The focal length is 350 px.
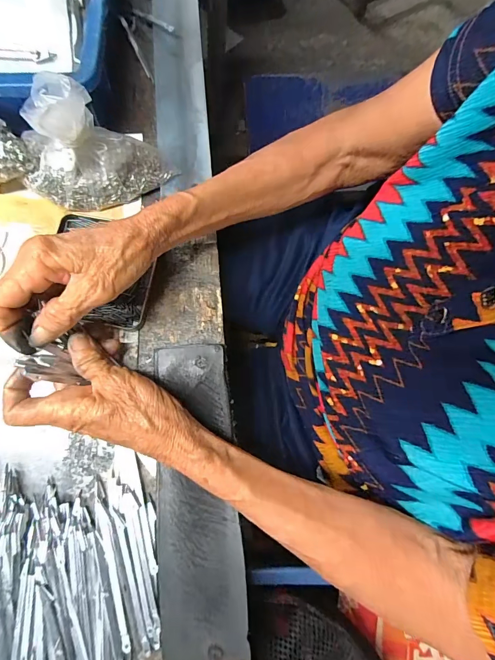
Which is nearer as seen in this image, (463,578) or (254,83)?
(463,578)

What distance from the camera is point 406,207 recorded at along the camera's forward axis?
0.268 m

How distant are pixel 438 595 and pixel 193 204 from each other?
0.284 m

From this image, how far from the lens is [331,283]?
11.80 inches

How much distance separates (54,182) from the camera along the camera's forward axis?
0.973 feet

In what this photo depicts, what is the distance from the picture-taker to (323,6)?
122.9cm

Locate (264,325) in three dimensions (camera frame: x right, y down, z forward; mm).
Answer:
(16, -7, 413)

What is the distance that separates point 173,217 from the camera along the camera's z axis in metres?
0.237

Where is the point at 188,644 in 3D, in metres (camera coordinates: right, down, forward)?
(-0.042, 0.208, 0.247)

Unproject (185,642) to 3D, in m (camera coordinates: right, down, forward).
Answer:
(-0.044, 0.208, 0.248)

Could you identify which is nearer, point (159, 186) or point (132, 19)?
point (159, 186)

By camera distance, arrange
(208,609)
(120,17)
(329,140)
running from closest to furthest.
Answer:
1. (208,609)
2. (329,140)
3. (120,17)

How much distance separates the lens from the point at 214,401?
28.2cm

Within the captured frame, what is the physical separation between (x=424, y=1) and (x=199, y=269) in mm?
1617

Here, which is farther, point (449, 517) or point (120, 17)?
point (120, 17)

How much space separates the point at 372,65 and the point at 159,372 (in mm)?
1438

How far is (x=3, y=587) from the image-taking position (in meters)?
0.226

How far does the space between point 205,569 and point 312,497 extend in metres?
0.093

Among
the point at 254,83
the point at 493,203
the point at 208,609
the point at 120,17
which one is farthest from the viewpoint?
the point at 254,83

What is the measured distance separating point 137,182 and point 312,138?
0.522 ft

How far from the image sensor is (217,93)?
3.387ft

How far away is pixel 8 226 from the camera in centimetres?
30.7

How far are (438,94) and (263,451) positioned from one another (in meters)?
0.325
